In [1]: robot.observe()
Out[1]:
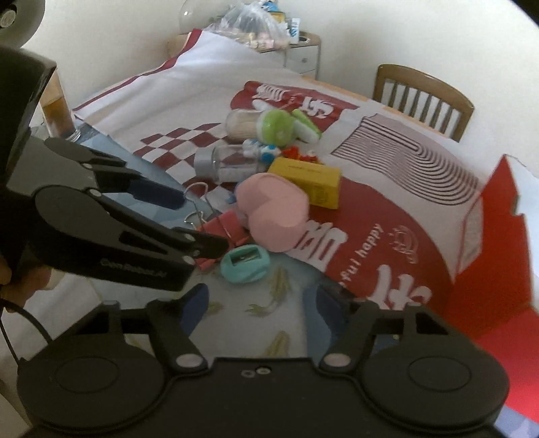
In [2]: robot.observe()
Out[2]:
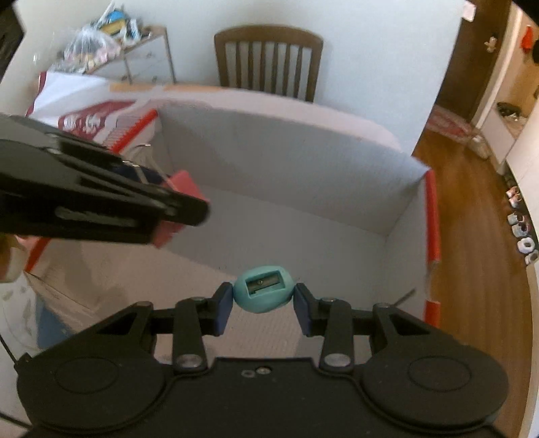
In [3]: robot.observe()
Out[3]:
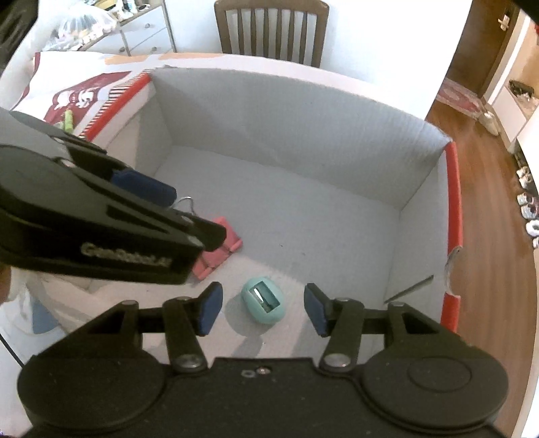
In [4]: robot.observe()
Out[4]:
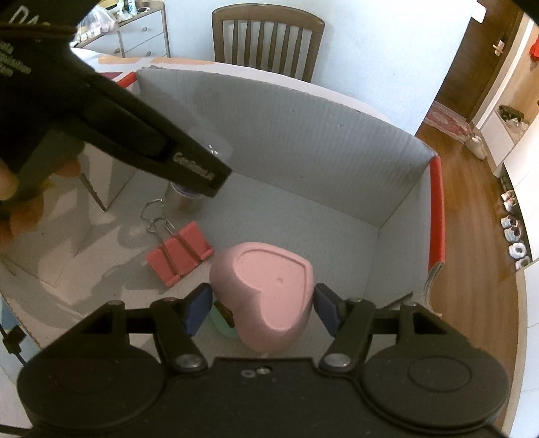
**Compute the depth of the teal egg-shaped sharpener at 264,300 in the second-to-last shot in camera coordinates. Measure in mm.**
186mm, roughly.

